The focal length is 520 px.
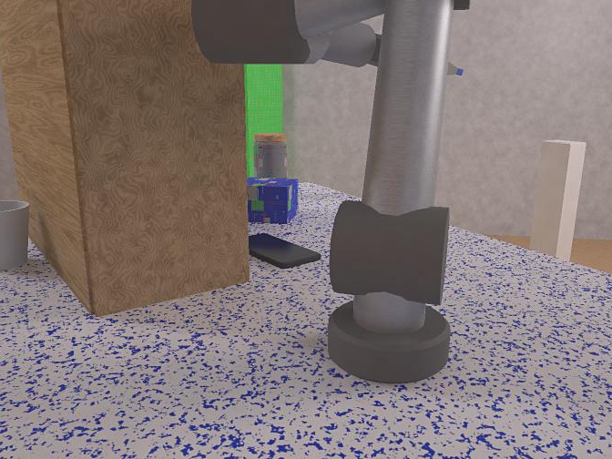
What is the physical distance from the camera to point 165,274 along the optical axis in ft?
1.900

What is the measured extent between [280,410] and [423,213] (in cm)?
18.8

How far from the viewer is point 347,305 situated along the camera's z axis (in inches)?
19.10

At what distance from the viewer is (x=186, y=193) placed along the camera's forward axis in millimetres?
573

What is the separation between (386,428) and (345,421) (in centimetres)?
3.0

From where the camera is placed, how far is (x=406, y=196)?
0.417 m

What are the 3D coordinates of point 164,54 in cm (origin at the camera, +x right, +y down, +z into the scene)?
(-14.3, -17.7, 52.8)

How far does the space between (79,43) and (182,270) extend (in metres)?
0.251

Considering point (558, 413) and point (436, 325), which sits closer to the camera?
point (558, 413)

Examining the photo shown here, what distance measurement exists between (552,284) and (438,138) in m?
0.313

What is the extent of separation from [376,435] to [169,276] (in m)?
0.317

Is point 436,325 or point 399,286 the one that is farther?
point 436,325

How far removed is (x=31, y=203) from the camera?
763mm

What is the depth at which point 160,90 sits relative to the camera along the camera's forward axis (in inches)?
21.00

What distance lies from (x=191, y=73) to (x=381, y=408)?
383 mm

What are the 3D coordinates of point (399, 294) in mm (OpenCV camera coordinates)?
(76, 53, 416)

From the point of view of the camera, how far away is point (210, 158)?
0.581 metres

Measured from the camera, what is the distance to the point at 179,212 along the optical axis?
0.574 meters

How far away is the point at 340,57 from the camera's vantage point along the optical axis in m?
0.551

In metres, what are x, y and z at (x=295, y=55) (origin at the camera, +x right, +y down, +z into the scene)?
(-0.009, -0.160, 0.473)
